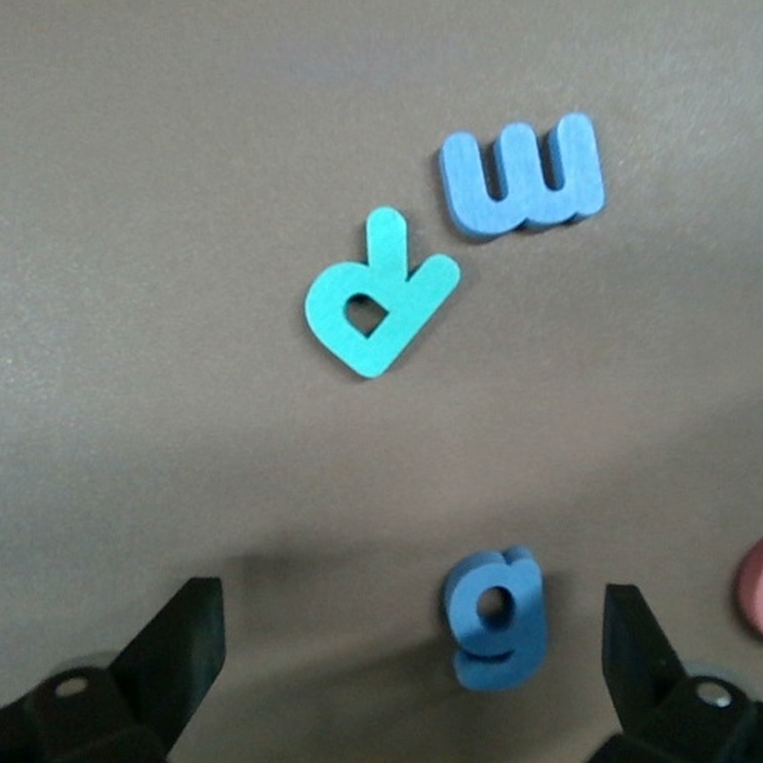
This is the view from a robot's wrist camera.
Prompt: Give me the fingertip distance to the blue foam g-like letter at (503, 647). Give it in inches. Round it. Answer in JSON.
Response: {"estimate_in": 1}

